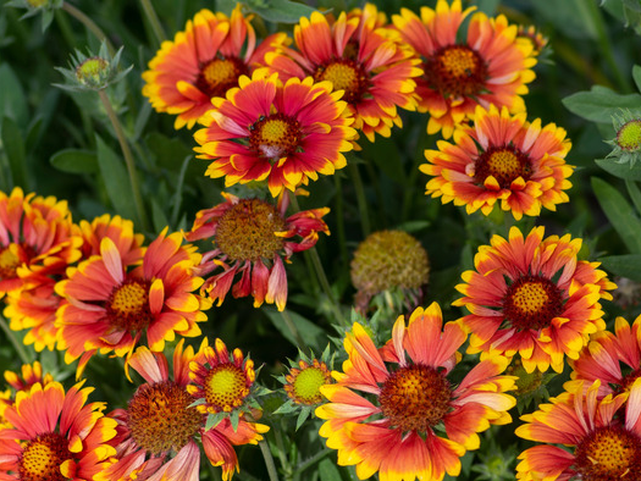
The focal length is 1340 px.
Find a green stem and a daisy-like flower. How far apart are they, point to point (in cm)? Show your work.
Green stem: pixel (126, 158), depth ≈ 52.7 cm
Daisy-like flower: pixel (412, 403), depth ≈ 44.3 cm
Difference across the image ≈ 14.3 cm
Depth difference = 52.7 - 44.3 = 8.4 cm
Total distance = sqrt(difference across the image^2 + depth difference^2) = sqrt(14.3^2 + 8.4^2) = 16.6 cm
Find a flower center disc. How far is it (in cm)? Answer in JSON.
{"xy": [162, 416], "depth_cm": 46.0}
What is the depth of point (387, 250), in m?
0.500
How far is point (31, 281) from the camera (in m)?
0.510
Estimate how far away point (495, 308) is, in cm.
47.4
